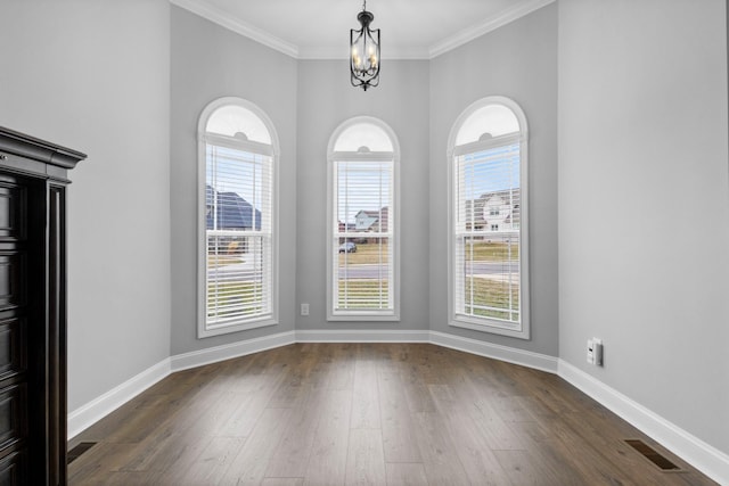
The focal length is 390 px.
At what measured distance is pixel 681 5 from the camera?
84.4 inches

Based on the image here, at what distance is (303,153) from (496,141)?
205 centimetres

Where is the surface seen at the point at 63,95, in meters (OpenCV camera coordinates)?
(-1.76, -0.87, 2.27)

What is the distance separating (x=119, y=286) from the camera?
2777 millimetres

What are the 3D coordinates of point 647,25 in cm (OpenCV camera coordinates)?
(176, -135, 240)

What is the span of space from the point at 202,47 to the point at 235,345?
2.87m

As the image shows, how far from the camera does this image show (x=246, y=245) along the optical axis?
3.99 metres

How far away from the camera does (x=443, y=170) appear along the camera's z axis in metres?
4.24

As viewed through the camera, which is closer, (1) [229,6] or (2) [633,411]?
(2) [633,411]

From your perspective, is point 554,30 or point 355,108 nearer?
point 554,30

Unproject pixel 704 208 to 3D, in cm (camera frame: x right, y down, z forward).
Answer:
(176, -18, 200)

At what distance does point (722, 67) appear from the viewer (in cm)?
192

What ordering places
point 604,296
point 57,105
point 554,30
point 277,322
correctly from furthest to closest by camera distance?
point 277,322, point 554,30, point 604,296, point 57,105

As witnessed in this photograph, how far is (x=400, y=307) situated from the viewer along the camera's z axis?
4.37 meters

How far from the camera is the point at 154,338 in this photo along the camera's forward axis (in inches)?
127

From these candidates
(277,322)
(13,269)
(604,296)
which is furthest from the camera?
(277,322)

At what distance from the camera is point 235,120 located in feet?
13.1

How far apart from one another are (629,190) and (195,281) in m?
3.53

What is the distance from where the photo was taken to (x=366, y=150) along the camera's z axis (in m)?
4.43

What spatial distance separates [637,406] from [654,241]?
1.05 m

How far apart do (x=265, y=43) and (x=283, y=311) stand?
285 cm

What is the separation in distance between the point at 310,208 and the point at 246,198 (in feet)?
2.33

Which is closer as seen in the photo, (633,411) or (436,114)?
(633,411)
